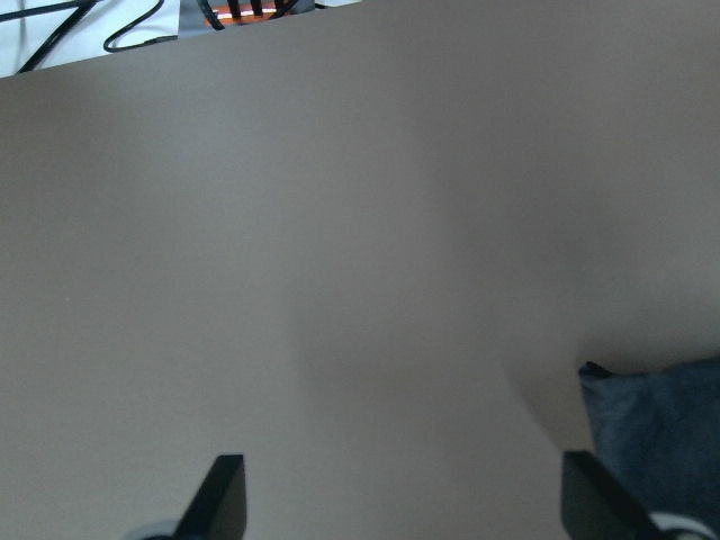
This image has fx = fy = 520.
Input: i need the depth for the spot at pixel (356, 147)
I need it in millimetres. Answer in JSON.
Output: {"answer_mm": 283}
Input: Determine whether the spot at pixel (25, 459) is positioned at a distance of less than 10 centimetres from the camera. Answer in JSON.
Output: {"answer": false}
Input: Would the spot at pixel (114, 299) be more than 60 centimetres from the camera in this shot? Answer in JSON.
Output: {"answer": false}
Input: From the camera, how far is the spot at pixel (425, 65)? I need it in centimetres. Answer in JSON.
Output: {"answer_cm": 29}
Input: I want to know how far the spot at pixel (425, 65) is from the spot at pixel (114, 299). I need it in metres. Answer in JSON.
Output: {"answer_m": 0.21}
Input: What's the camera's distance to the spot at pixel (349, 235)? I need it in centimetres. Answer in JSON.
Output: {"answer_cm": 27}
